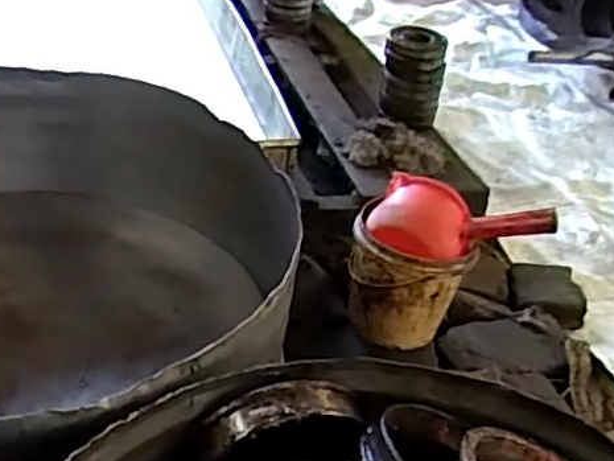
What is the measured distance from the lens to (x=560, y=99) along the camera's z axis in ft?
6.550

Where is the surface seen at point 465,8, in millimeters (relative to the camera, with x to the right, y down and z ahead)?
(475, -667, 2370)

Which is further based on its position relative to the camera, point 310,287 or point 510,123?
point 510,123

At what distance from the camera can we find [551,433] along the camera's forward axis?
0.626 metres

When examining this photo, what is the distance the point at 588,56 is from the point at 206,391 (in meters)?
1.681

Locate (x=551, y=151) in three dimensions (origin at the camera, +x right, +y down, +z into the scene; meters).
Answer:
(0.556, -0.179, 1.786)

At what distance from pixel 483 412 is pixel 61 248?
1.982ft

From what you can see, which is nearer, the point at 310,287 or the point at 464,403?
the point at 464,403

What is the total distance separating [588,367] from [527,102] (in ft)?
3.093

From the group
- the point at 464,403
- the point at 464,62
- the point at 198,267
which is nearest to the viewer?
the point at 464,403

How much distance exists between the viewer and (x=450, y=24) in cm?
227.2

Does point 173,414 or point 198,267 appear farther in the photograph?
point 198,267

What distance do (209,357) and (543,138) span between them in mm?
1409

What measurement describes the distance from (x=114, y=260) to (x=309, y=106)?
70.7 cm

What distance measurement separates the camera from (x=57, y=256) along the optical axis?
0.981 m

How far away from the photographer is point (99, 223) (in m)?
1.047

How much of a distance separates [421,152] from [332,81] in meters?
0.391

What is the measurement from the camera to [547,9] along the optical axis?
2321 millimetres

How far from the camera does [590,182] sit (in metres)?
1.704

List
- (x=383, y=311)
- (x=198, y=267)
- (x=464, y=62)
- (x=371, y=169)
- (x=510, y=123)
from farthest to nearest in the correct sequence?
(x=464, y=62), (x=510, y=123), (x=371, y=169), (x=383, y=311), (x=198, y=267)

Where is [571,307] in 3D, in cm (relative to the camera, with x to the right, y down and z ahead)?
(43.1, 12.6, 126.6)

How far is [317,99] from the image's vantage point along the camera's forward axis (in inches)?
61.79

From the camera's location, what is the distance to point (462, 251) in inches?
42.49
